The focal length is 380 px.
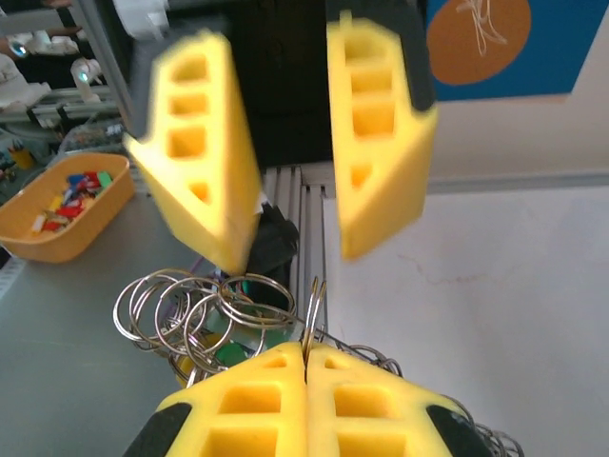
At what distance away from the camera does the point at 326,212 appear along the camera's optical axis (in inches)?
26.50

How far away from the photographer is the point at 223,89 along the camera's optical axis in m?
0.10

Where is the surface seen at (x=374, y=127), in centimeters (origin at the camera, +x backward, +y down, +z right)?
(-9.2, -2.5, 1.8)

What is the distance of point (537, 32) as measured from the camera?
58.8 cm

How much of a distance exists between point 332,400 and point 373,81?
0.244ft

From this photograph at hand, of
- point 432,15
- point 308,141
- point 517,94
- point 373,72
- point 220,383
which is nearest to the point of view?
point 220,383

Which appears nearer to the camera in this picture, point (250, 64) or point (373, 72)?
point (373, 72)

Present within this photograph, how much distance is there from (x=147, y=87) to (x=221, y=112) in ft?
0.08

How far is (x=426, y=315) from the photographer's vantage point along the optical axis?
0.50m

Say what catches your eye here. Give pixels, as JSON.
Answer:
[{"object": "keyring", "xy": [313, 308]}]

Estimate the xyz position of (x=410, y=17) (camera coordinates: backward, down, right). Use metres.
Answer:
(-0.100, -0.057, 0.029)

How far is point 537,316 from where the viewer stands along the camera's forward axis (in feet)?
1.61

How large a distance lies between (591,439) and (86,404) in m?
0.56

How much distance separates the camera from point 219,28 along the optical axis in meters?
0.11

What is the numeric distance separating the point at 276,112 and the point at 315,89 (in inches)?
0.68

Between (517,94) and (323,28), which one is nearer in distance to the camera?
(323,28)

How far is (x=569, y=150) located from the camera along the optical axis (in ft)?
2.44

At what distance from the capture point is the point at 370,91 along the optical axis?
95 millimetres
